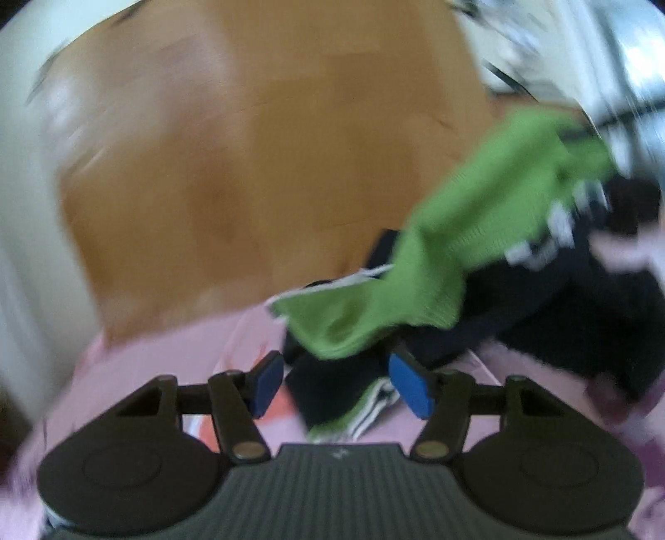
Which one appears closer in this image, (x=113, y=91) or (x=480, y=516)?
(x=480, y=516)

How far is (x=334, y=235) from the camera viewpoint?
50.5cm

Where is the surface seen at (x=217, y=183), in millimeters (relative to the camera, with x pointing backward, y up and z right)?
(-436, 161, -196)

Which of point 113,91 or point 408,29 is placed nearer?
point 113,91

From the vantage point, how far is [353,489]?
0.05 metres

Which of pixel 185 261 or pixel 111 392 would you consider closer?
pixel 111 392

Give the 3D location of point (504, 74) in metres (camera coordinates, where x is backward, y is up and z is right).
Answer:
(-0.469, 0.443, 0.335)

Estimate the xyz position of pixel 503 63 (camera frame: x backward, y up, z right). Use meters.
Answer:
(-0.462, 0.469, 0.334)

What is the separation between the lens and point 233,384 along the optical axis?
0.295ft

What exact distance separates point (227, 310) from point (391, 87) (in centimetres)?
43.7

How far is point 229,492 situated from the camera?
4.5cm

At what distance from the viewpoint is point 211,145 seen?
1.353 feet

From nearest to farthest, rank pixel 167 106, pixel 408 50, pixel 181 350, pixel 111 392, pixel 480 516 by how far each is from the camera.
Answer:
pixel 480 516
pixel 111 392
pixel 181 350
pixel 167 106
pixel 408 50

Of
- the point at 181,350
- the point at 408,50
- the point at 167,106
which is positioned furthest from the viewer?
the point at 408,50

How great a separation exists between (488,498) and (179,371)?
12.20 inches

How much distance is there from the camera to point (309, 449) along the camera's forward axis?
6.0cm

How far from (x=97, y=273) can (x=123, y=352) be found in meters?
0.18

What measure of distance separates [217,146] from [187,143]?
1.95 inches

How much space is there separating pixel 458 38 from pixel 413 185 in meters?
0.33

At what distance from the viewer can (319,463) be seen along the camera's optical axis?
55mm

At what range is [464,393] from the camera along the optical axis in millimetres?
84

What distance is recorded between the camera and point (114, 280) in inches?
17.05
